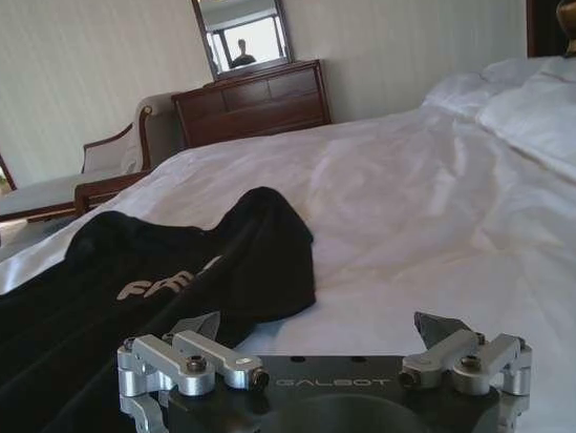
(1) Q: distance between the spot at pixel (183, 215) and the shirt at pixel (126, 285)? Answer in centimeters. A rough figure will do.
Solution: 32 cm
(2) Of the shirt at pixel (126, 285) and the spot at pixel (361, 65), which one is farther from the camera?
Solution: the spot at pixel (361, 65)
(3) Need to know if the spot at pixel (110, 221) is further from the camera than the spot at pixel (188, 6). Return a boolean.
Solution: false
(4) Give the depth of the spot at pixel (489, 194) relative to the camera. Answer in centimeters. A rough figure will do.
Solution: 58 cm
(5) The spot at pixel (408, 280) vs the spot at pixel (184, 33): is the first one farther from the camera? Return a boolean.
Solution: false
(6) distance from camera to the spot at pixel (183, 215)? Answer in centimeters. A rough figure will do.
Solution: 85 cm
